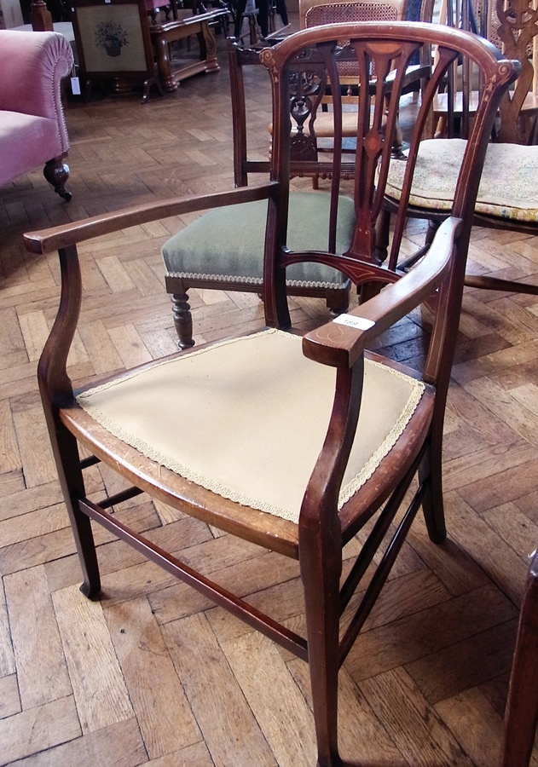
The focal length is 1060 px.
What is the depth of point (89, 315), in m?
2.73
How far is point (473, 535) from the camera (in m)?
1.89
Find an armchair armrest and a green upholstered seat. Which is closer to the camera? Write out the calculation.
Armchair armrest: at (136, 218), depth ≈ 158.0 cm
Green upholstered seat: at (245, 241), depth ≈ 217.7 cm
Depths: 158.0 < 217.7
Answer: armchair armrest
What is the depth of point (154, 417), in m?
1.54
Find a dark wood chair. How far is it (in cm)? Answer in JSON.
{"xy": [244, 227], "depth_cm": 222.0}
